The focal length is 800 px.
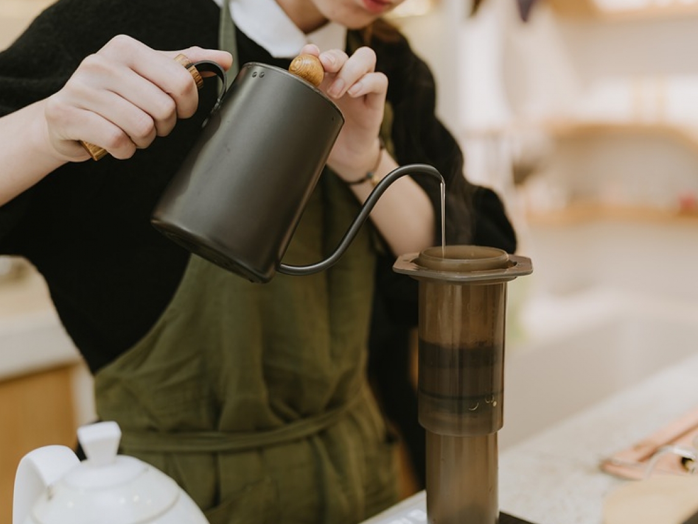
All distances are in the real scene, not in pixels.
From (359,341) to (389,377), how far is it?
2.98 ft

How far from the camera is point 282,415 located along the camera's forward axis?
0.99 metres

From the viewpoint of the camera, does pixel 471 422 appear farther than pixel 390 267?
No

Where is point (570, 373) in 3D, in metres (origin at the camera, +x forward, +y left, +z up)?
(2.69, -0.74, -0.37)

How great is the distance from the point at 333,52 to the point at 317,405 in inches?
18.8

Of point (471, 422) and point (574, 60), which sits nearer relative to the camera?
point (471, 422)

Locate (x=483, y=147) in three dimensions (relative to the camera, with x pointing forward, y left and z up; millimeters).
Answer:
(2797, -468, 398)

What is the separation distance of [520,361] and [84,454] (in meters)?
1.74

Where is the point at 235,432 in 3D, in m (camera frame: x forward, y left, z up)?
(0.96, 0.14, -0.21)

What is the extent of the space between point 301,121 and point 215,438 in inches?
18.8

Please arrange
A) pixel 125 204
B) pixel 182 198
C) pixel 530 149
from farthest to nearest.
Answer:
1. pixel 530 149
2. pixel 125 204
3. pixel 182 198

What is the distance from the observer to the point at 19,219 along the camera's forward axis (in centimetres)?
84

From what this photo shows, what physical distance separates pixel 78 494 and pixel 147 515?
0.05 meters

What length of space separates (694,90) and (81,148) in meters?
2.50

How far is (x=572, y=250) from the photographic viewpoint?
3.10 m

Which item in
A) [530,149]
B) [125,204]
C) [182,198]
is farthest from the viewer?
[530,149]

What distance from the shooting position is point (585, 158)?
3061 mm

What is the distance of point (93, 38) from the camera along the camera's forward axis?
34.3 inches

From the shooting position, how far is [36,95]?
2.76ft

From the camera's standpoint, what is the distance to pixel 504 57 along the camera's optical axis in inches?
106

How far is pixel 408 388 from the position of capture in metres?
1.95

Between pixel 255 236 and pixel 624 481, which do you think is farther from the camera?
pixel 624 481

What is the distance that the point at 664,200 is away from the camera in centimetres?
283
